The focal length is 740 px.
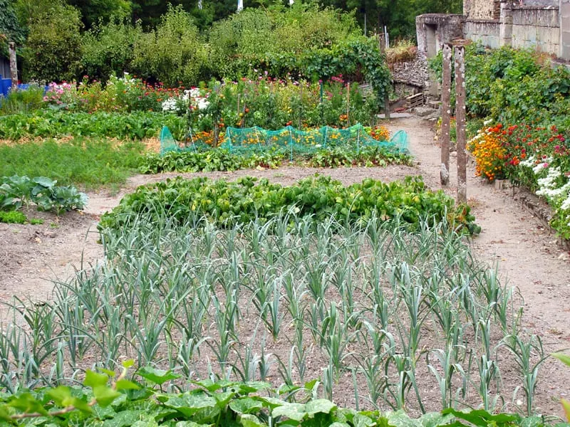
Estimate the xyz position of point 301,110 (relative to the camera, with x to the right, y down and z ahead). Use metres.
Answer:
(0.31, -1.93, 13.83)

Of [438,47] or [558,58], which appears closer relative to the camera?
[558,58]

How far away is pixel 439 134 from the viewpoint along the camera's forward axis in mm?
14789

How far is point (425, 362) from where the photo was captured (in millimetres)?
4207

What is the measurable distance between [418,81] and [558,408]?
59.0 ft

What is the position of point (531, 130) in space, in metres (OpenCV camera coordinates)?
(3.24, -1.09, 9.68)

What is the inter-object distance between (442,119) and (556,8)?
15.4ft

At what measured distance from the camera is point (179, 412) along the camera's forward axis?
2994 millimetres

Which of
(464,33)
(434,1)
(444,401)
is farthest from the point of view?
(434,1)

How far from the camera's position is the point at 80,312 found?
4.23m

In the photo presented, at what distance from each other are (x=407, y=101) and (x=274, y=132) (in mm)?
9223

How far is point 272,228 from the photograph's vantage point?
6.89 meters

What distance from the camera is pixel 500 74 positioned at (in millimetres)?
14000

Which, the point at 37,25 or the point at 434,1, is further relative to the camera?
the point at 434,1

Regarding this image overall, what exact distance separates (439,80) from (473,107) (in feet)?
9.89

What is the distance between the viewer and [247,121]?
1348cm

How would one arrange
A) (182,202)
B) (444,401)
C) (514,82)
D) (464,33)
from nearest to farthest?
(444,401) → (182,202) → (514,82) → (464,33)

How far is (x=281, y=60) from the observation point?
1869cm

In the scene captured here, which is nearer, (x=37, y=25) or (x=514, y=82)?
(x=514, y=82)

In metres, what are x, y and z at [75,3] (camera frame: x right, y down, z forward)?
(-7.94, -7.97, 27.95)

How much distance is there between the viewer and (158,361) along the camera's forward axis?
3793mm

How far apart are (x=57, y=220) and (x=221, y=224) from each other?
1.92 meters

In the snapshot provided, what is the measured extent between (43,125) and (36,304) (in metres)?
10.7
